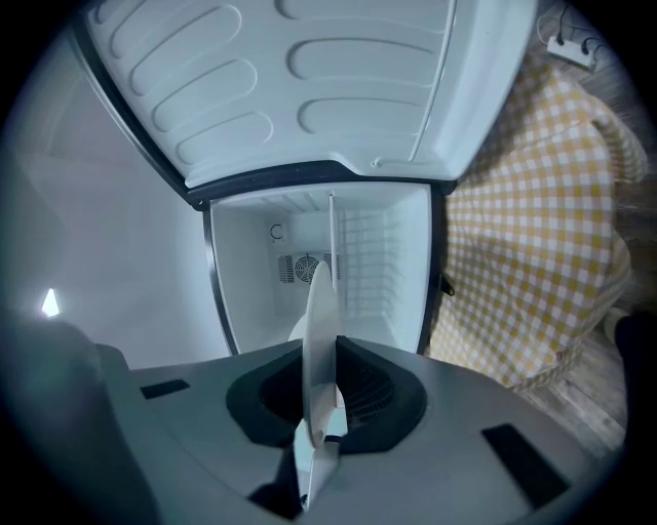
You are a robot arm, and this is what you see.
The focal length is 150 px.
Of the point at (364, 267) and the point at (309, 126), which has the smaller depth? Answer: The point at (309, 126).
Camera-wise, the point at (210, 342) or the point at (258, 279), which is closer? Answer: The point at (258, 279).
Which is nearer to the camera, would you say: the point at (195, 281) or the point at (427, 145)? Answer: The point at (427, 145).
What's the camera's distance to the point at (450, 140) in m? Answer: 0.121 metres.
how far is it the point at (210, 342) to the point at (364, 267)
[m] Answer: 1.893 metres.
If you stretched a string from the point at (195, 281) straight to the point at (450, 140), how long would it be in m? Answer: 1.858 metres.
